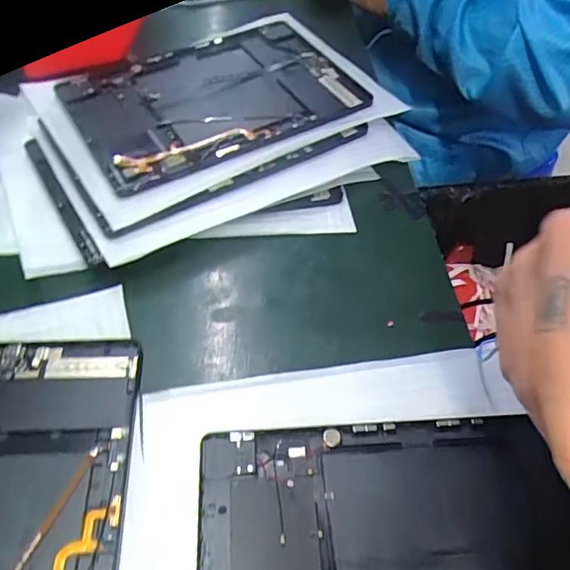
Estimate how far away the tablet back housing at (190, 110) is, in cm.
44.3
